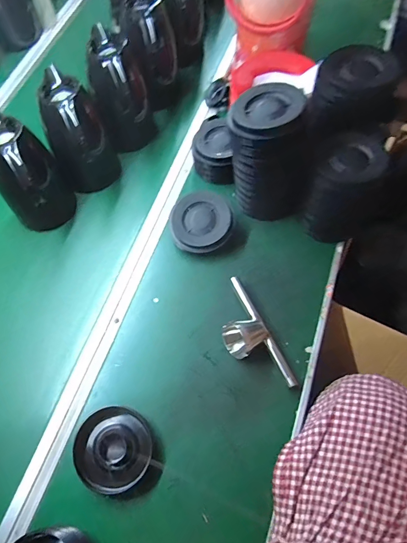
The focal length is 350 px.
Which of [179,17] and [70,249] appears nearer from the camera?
[70,249]

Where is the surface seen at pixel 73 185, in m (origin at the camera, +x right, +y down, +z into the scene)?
(-0.273, -0.174, 0.722)

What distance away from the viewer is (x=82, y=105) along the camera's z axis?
664mm

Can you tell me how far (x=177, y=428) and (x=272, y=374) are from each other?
17.4 centimetres

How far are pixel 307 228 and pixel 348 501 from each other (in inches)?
17.74

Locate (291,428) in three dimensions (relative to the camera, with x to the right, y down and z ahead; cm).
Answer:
(13.0, 23.9, 53.3)

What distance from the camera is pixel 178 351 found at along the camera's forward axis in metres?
0.591

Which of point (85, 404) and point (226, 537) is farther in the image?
point (85, 404)

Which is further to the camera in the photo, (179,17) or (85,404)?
(179,17)

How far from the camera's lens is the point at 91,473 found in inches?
19.31

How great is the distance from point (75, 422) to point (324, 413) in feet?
1.242

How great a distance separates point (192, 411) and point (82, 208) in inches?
19.03

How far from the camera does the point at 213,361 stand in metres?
0.582

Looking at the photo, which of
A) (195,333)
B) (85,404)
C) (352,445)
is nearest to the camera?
(352,445)

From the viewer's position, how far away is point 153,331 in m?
0.605

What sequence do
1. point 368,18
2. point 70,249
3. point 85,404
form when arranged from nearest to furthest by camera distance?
point 85,404, point 70,249, point 368,18

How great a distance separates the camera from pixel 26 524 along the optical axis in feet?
1.498

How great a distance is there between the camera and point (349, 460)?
45.2 cm

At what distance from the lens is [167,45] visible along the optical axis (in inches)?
31.46

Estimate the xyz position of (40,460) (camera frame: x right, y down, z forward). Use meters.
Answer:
(-0.259, 0.300, 0.509)

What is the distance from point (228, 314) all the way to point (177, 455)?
9.61 inches

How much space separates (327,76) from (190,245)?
0.347 m

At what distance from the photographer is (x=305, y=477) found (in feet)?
1.499
